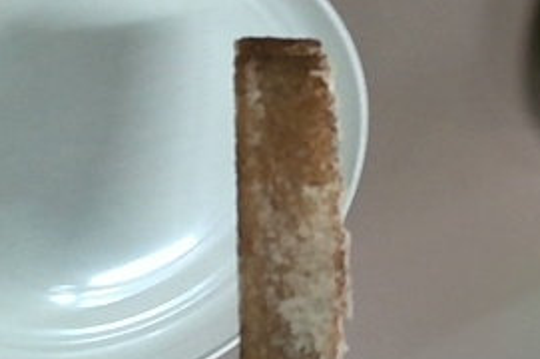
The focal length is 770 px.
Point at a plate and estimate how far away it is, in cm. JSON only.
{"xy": [24, 184], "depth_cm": 27.7}
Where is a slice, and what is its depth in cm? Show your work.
Position in the image: (295, 298)
Endpoints: (240, 309), (348, 308)
Span in pixels = √((348 − 240)² + (309 − 308)²) = 108 px
Actual span ≈ 1.8 cm
Depth = focal length × actual span ÷ span in pixels = 770 × 1.8 ÷ 108 = 12.8 cm
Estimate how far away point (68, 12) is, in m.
0.26
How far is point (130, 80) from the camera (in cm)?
28.3
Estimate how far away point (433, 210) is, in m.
0.42
